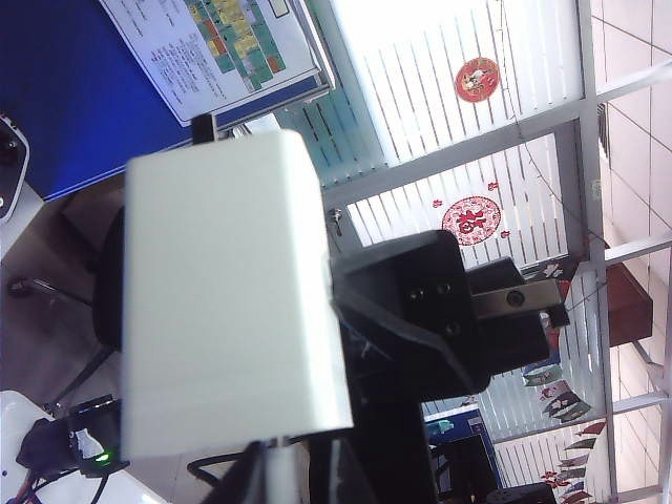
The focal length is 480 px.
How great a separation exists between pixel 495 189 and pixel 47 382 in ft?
6.06

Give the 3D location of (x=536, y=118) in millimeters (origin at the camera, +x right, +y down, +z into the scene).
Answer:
(767, -543, 1926)

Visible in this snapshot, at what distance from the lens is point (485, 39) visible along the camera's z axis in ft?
5.75

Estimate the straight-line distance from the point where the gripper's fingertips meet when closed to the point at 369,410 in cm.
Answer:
9.7

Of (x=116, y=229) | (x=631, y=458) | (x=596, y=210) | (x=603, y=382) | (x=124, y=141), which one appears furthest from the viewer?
(x=631, y=458)

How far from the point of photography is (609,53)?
300.4 centimetres

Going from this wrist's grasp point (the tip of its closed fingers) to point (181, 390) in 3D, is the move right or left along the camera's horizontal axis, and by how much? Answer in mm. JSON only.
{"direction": "left", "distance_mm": 21}

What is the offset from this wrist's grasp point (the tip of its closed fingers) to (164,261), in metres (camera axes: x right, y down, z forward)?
(-0.028, -0.036, 0.004)

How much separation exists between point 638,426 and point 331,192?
2.72m

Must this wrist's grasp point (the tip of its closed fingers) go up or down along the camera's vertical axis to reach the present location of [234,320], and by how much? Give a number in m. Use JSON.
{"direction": "up", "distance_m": 0.025}

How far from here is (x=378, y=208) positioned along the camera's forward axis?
7.106ft

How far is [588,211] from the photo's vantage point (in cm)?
216.8

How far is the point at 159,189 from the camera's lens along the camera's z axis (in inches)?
4.21

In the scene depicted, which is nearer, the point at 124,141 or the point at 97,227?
the point at 124,141

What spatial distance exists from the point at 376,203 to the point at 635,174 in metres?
1.98

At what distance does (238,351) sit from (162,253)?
0.03 metres

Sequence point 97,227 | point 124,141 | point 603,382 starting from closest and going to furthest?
point 124,141
point 97,227
point 603,382

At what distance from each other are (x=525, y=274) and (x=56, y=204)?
2.05m

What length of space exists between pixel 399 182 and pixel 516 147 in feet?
1.66

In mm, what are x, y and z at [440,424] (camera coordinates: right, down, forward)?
(574, 1035, 2883)

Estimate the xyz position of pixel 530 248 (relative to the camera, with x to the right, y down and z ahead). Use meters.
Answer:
(0.902, -0.024, 2.323)

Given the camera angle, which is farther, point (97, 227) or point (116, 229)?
point (97, 227)

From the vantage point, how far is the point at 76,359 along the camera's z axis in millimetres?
1593

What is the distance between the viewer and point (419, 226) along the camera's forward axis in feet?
7.34

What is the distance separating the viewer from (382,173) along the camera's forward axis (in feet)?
6.69

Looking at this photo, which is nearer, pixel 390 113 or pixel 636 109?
pixel 390 113

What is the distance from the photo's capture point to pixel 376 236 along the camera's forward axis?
2.26 m
